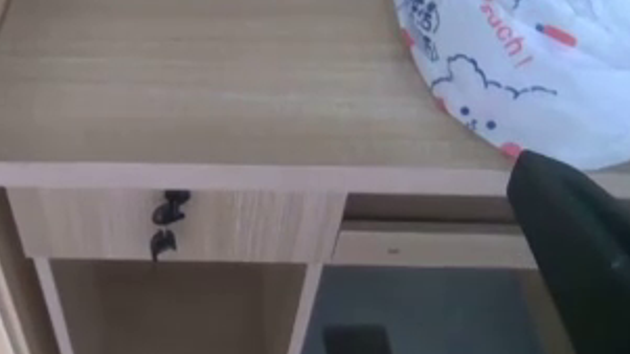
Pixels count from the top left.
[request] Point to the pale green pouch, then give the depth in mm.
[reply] I can't tell, because I don't see any pale green pouch.
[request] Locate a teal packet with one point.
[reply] I can't find the teal packet in this picture.
[request] What's the camera depth reading for the bag @ 553,9? Reply in plain English.
[reply] 493 mm, roughly.
[request] What's the z-distance of the spot at pixel 254,206 from the camera? Reply in plain English.
[reply] About 537 mm from the camera.
